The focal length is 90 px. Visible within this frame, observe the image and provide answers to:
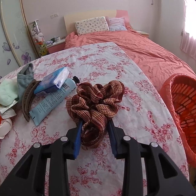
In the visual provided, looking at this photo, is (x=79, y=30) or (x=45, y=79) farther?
(x=79, y=30)

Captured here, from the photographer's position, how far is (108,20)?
147.4cm

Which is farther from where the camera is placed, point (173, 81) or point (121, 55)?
point (121, 55)

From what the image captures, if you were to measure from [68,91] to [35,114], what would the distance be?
0.243ft

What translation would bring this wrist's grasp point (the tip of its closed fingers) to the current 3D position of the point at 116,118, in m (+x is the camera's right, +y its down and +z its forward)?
(0.027, -0.008, 0.002)

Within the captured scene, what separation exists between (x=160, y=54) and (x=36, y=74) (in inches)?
45.93

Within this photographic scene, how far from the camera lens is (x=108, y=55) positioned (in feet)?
0.847

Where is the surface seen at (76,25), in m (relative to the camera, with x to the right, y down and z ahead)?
(-0.424, -1.441, 1.397)

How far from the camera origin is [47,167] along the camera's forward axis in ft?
0.285

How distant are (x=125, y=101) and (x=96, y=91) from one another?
0.055m

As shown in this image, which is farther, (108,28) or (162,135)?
(108,28)

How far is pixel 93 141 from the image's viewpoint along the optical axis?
0.322 feet

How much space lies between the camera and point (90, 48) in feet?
1.031

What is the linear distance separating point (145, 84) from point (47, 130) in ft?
0.646

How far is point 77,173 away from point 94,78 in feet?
0.566

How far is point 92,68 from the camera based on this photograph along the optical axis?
0.713 ft

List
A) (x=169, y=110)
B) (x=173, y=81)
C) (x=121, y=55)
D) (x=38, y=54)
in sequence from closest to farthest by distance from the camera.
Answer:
(x=169, y=110)
(x=173, y=81)
(x=121, y=55)
(x=38, y=54)

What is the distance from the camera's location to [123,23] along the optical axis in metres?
1.547

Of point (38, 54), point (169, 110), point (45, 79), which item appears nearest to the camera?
point (169, 110)

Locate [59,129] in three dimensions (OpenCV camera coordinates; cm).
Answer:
(-5.9, 4.8, 12.5)

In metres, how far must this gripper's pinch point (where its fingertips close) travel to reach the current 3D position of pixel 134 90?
0.092

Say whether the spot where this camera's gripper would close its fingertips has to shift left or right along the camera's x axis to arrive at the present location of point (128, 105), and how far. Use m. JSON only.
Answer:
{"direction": "right", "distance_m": 0.049}

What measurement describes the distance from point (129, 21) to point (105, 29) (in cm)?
74.7

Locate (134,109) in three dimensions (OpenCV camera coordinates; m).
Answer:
(0.056, 0.018, 0.137)

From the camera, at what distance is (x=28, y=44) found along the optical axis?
4.413 feet

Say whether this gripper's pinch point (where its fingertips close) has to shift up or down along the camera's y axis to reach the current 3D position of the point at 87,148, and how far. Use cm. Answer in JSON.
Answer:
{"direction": "down", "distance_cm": 2.7}

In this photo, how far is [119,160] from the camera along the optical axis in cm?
9.2
